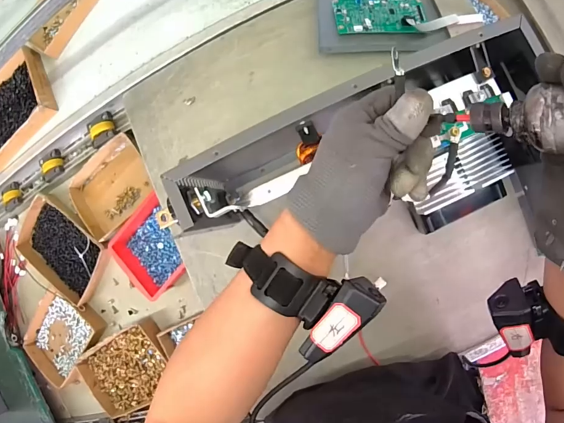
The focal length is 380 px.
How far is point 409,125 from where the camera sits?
0.734 feet

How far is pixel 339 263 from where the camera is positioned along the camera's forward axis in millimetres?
532

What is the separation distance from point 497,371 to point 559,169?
480 millimetres

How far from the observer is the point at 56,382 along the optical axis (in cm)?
71.6

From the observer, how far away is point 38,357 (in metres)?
0.714

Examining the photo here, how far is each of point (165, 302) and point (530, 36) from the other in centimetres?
72.0

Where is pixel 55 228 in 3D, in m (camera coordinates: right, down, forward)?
(-0.485, 0.035, 0.711)

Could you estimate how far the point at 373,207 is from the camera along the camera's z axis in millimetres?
260

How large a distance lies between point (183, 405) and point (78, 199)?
1.936 feet

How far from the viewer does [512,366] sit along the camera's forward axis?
0.507m

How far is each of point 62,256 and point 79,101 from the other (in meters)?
0.329

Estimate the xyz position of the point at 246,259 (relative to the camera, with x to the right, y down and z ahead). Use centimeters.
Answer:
(-2.6, 3.5, 27.6)

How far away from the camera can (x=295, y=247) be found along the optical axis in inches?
10.22

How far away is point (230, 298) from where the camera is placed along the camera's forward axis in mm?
267

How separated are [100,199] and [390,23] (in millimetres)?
615

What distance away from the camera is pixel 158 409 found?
0.261 meters

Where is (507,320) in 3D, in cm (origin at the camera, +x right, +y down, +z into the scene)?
(16.3, 7.6, 22.9)
